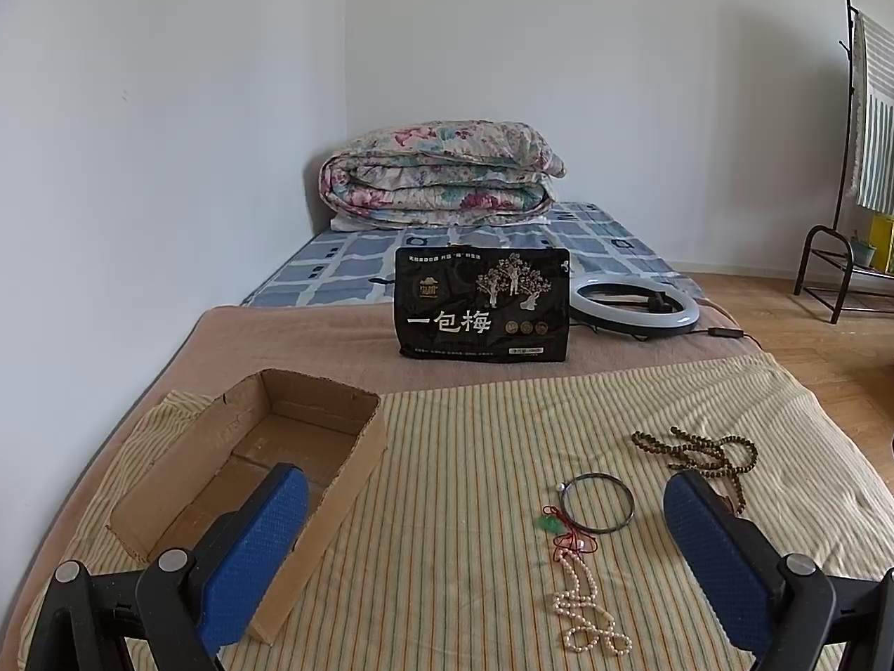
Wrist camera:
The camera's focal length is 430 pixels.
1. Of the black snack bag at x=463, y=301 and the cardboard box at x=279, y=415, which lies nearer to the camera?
the cardboard box
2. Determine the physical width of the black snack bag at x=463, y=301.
approximately 151mm
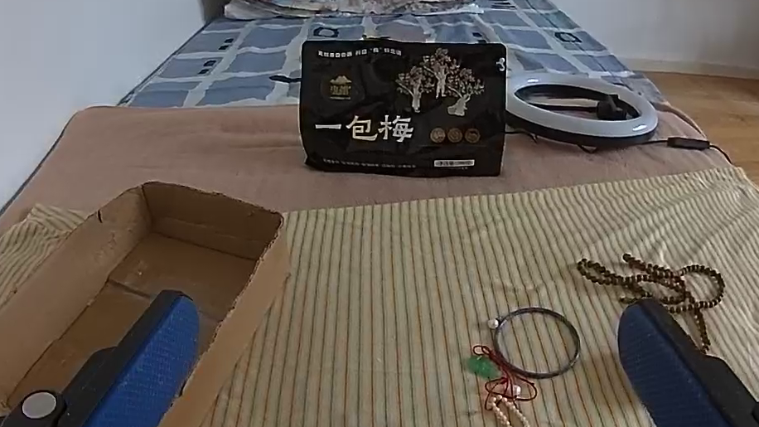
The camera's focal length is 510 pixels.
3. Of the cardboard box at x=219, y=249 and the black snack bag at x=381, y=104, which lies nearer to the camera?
the cardboard box
